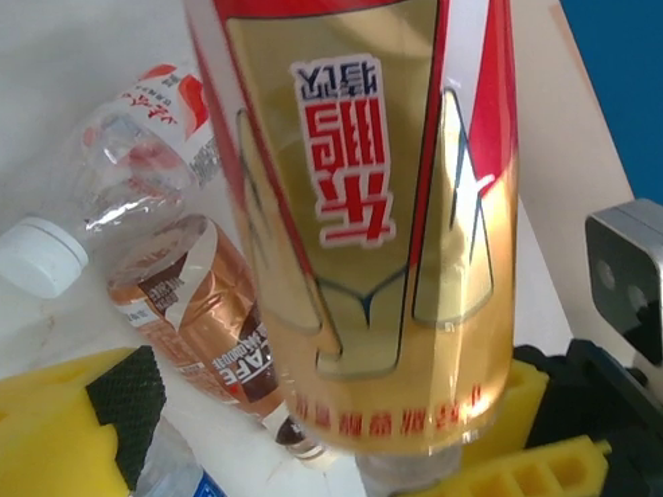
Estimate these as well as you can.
Does a rightward nudge carry the brown-label bottle at <199, 319> away from the centre or toward the centre of the image? Answer: toward the centre
In a NumPy image array indexed as img[row, col] with row 0 at the top, is the row index of the brown-label bottle at <199, 319> larger than that of the white-cap bottle at <119, 184>? Answer: yes
